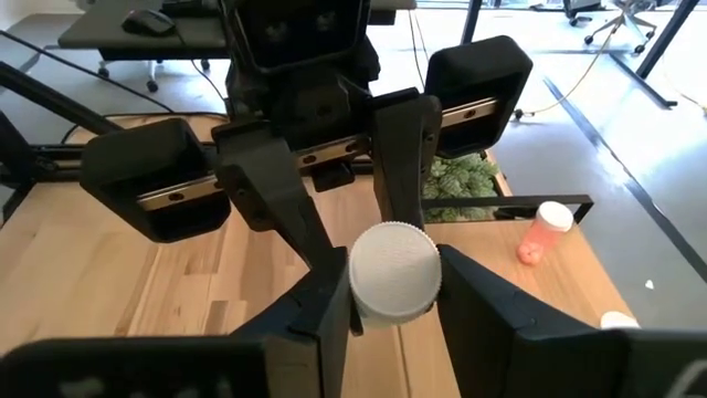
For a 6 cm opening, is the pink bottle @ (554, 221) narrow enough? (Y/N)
Y
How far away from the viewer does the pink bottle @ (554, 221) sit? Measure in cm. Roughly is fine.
The pink bottle @ (554, 221) sits about 29 cm away.
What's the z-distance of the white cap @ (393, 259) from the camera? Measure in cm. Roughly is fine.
About 10 cm.
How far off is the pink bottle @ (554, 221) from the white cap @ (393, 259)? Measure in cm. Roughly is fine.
Close to 24 cm.
